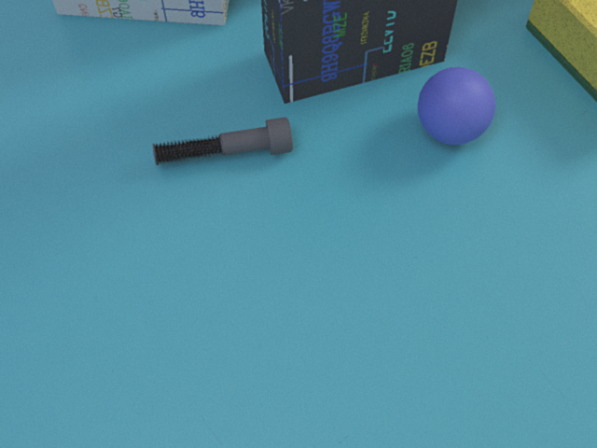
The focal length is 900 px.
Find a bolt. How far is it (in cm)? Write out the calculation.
Location: (231, 143)
Endpoints: (153, 153), (291, 134)
Size in the image = √((291 − 153)² + (153 − 134)²) = 139 px
Actual size ≈ 7.1 cm
Distance = focal length × actual size / size in the image = 900 × 7.1 / 139 = 46.0 cm
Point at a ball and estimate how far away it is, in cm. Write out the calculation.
Location: (456, 105)
Endpoints: (417, 105), (494, 105)
Size in the image = 494 − 417 = 77 px
Actual size ≈ 3.9 cm
Distance = focal length × actual size / size in the image = 900 × 3.9 / 77 = 45.6 cm
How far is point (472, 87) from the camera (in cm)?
44.6
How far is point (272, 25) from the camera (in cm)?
45.7
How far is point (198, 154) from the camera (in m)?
0.464
